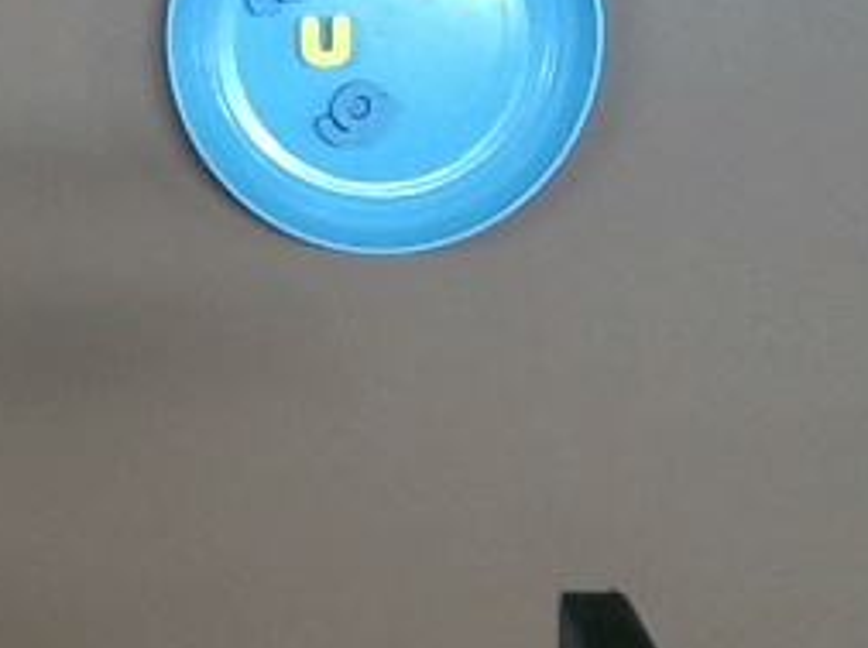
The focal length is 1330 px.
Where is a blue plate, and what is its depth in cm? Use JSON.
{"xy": [382, 8], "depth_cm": 61.7}
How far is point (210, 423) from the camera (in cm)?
64.7
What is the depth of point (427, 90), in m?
0.620
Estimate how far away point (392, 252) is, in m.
0.611
